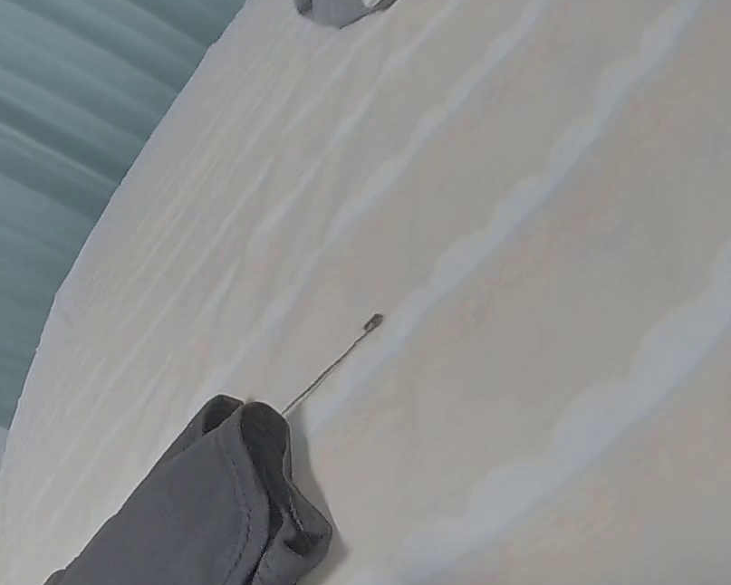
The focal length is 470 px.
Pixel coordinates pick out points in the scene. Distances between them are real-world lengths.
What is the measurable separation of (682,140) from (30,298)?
2.18m

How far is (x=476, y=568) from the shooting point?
0.11 meters

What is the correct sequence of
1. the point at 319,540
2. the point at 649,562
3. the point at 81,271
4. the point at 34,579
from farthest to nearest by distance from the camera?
the point at 81,271 > the point at 34,579 > the point at 319,540 > the point at 649,562

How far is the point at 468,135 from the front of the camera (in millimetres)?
201

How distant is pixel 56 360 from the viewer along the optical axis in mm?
779

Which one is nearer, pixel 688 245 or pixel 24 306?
pixel 688 245

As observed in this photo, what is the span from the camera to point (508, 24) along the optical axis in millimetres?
221

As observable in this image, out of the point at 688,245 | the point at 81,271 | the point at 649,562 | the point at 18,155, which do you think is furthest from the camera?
the point at 18,155

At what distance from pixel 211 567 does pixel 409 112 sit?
22.8cm

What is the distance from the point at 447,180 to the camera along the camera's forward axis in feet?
0.65

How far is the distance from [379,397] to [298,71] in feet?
1.17

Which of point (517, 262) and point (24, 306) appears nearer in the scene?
point (517, 262)

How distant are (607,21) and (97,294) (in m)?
0.75

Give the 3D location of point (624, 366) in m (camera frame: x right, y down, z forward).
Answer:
(0.065, 0.016, 0.112)

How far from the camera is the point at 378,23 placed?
1.112ft

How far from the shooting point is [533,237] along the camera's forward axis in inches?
6.00

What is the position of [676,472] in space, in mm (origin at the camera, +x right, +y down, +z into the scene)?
(70, 36, 91)

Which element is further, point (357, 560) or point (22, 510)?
point (22, 510)

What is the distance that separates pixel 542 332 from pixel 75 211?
185.4 cm

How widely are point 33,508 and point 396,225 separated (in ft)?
1.96

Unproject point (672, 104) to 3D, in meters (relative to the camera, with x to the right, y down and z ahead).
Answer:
(0.097, -0.062, 0.137)

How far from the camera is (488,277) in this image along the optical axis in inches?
6.20

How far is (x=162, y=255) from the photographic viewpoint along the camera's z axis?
1.549 feet
